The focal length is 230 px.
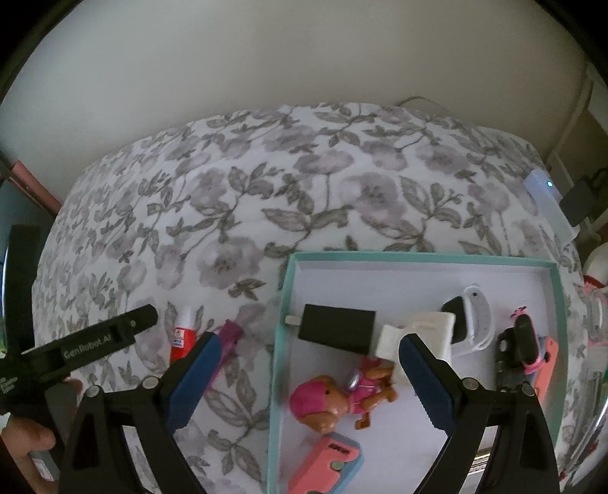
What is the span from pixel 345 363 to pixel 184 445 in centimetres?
19.1

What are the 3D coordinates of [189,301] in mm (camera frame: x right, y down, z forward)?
(-125, 35, 224)

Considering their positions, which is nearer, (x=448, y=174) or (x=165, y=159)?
(x=448, y=174)

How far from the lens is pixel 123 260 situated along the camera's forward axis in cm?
26.4

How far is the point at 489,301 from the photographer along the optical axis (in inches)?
6.84

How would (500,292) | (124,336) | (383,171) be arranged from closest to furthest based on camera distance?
(124,336)
(500,292)
(383,171)

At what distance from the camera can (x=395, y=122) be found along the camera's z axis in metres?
0.282

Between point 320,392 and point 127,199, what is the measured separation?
1.431 ft

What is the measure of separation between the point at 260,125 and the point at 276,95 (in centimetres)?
9.2

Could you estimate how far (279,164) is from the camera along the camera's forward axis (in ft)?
0.900

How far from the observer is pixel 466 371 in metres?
0.156

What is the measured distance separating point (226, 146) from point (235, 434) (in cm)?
37.6

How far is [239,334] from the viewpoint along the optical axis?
0.200m

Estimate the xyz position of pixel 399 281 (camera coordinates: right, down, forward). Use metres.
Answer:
(0.081, 0.012, 0.196)

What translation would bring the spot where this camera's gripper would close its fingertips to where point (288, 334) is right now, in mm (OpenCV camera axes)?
(-17, 18, 55)

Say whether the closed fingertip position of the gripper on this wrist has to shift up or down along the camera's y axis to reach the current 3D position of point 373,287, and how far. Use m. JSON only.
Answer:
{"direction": "up", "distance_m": 0.020}

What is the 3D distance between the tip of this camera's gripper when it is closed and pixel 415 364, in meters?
0.062

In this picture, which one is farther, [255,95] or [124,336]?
[255,95]

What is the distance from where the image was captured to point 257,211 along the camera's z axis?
25.1cm

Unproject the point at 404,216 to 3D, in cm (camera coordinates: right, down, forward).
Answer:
(9.9, -5.3, 22.2)

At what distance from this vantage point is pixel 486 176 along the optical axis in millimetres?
228

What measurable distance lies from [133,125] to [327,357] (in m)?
0.670

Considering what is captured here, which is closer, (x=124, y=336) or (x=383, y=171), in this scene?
(x=124, y=336)

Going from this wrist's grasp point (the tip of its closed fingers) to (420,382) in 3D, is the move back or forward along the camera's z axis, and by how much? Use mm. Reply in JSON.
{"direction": "back", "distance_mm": 49}

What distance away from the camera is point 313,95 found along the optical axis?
333 millimetres

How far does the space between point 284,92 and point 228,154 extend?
0.561 ft

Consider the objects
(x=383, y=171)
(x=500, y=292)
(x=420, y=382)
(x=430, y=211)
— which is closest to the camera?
(x=420, y=382)
